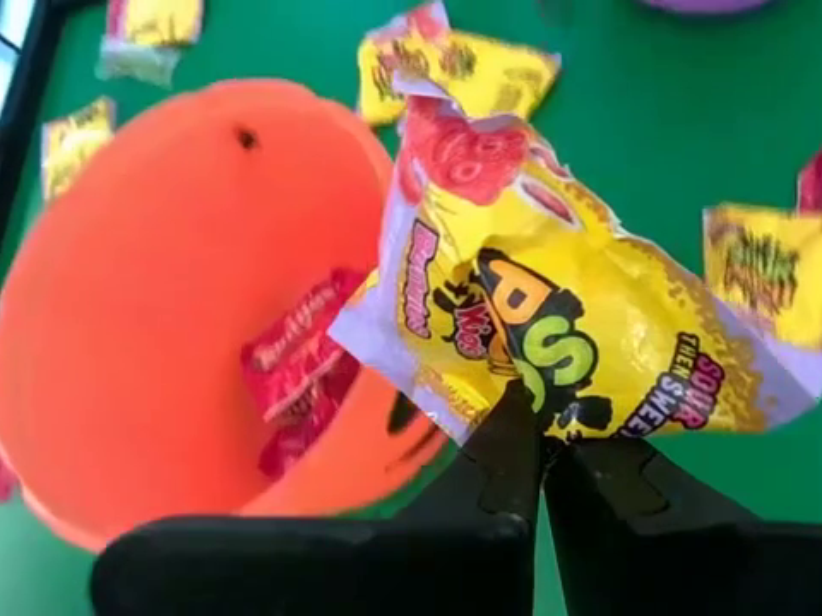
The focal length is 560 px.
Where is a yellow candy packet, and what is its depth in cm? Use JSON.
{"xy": [494, 76], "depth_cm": 34.1}
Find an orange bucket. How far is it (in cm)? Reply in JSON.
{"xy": [220, 206], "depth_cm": 27.0}
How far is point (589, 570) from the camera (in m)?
0.069
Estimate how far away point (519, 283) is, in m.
0.089
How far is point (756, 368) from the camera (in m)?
0.087
